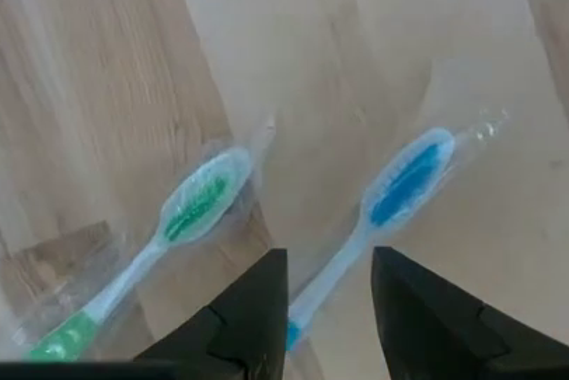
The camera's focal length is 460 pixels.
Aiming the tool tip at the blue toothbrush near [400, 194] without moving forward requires 18 mm to the right and 11 mm up.
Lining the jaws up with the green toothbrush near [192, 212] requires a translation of 37 mm to the left and 6 mm up.
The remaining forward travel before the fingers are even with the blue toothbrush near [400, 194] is 16 mm.
